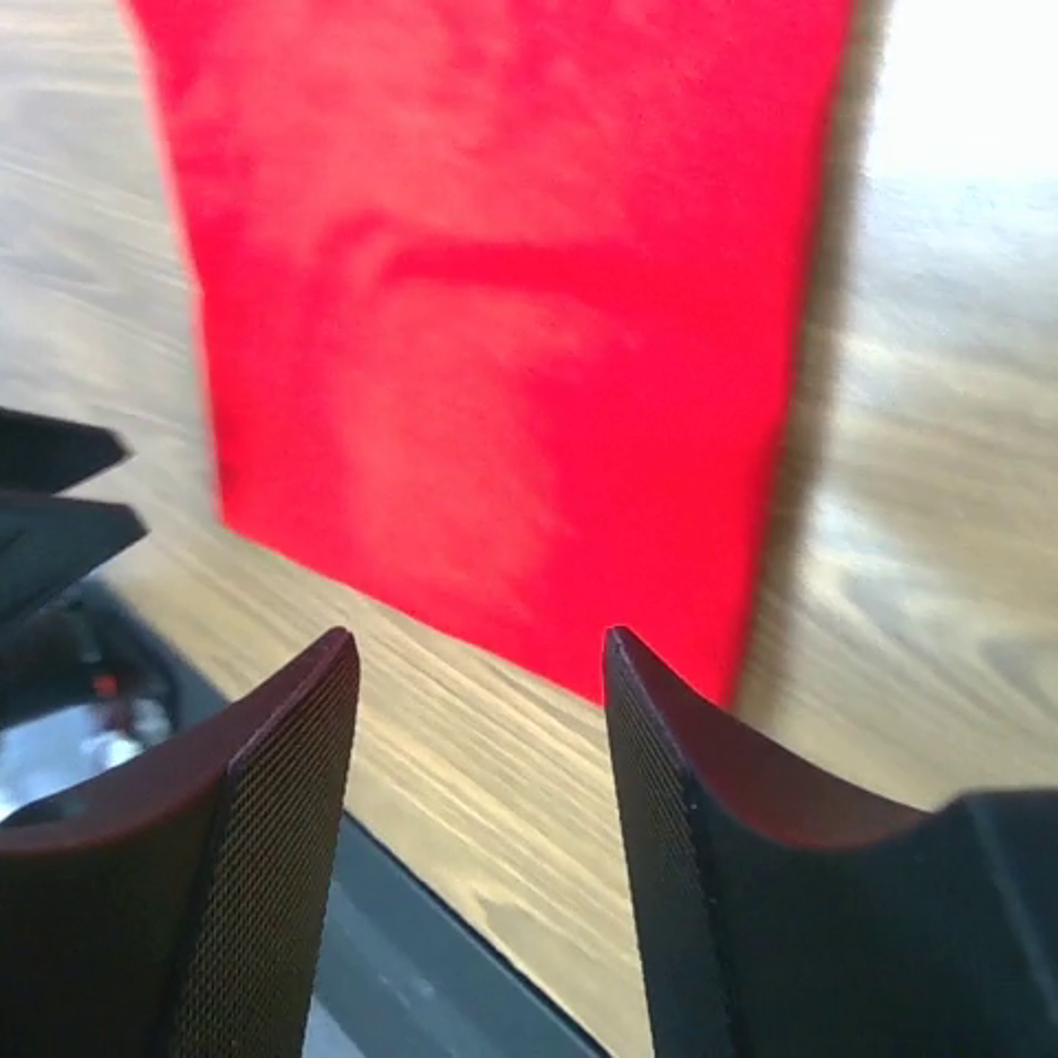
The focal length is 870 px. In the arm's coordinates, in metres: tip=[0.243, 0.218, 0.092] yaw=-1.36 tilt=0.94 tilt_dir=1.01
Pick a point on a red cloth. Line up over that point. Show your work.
Red cloth: pixel (497, 232)
Spot straight below the gripper: (704, 557)
Offset right in the picture ≈ -0.061 m
Offset up in the picture ≈ 0.073 m
Picture right, in the arm's axes = (cos(yaw), sin(yaw)) = (cos(-1.36), sin(-1.36)) = (0.209, -0.978)
Picture up, in the arm's axes = (-sin(yaw), cos(yaw)) = (0.978, 0.209)
Move = offset right * picture right + offset up * picture up = -0.061 * (0.209, -0.978) + 0.073 * (0.978, 0.209) = (0.059, 0.075) m
Goal = tip + move = (0.243, 0.218) + (0.059, 0.075) = (0.302, 0.293) m
Distance to move = sqrt(0.059^2 + 0.075^2) = 0.095 m
Lined up before the move (within 0.02 m)? 0.095 >= 0.02, so no
